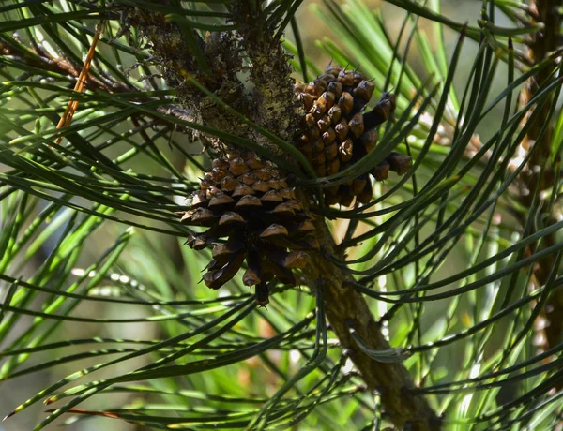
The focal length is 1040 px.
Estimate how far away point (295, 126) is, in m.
0.505
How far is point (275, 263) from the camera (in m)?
0.487
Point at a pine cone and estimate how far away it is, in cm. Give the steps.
Pixel: (250, 223)
Opposite edges: (218, 159), (283, 283)
Apparent span = √((283 - 218)² + (283 - 159)²) = 140 px
Real span ≈ 6.5 cm
Depth = focal length · real span / apparent span = 1040 · 6.5 / 140 = 48.3 cm
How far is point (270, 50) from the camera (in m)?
0.481
